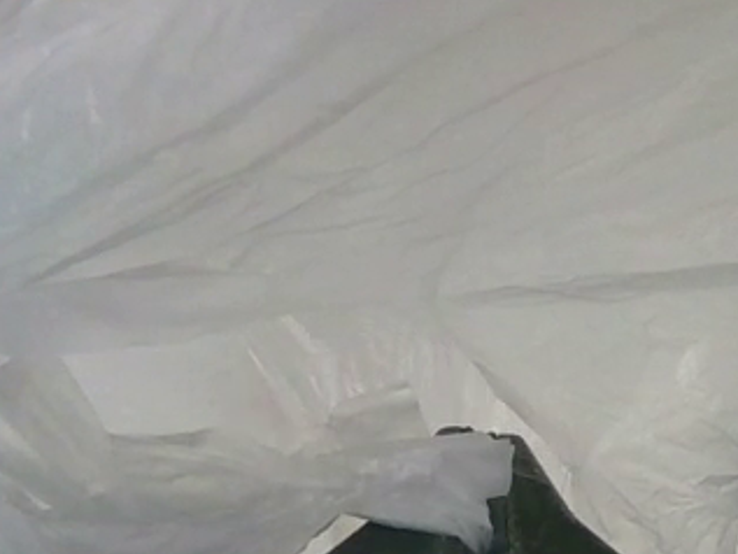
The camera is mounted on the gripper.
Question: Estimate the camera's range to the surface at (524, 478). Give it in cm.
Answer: 11.9 cm

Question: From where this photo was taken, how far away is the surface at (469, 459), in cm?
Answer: 12.7 cm

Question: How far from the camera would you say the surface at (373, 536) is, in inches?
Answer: 4.0 in

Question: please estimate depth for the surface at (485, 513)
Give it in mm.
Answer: 106 mm

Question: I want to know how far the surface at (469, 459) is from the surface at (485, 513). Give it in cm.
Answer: 2.1 cm

